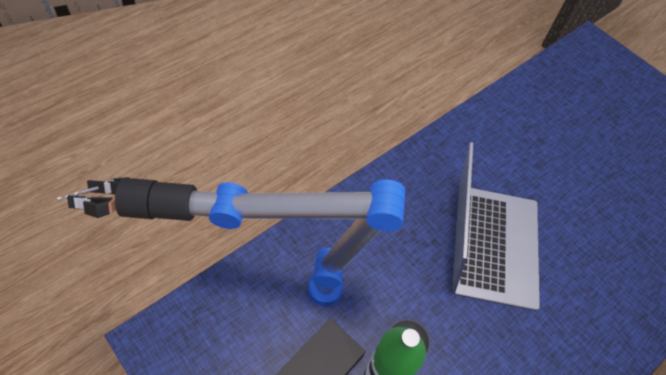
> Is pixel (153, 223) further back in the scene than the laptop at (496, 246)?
Yep.
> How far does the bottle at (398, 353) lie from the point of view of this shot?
0.97 m.
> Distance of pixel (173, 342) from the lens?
1.22 m.
